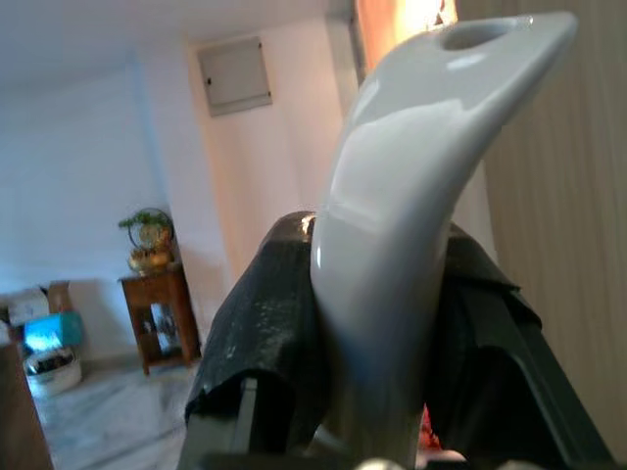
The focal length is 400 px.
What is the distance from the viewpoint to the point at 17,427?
2.986ft

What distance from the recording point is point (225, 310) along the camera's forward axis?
0.202 ft

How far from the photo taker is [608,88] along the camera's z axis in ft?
2.455

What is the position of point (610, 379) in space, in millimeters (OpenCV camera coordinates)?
(598, 304, 798)

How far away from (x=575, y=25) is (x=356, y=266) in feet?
0.169

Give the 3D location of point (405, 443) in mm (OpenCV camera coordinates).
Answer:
(16, 38, 70)

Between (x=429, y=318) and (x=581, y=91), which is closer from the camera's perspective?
(x=429, y=318)

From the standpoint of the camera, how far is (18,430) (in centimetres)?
91.1

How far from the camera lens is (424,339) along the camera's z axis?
0.062 meters

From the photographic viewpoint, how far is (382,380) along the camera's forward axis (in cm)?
6.2

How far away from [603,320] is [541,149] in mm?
365

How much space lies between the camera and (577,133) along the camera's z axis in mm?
762

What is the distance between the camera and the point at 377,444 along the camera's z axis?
0.224 ft

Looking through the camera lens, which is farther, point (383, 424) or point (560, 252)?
point (560, 252)

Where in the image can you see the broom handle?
[411,186]

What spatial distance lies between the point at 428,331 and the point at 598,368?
0.962m
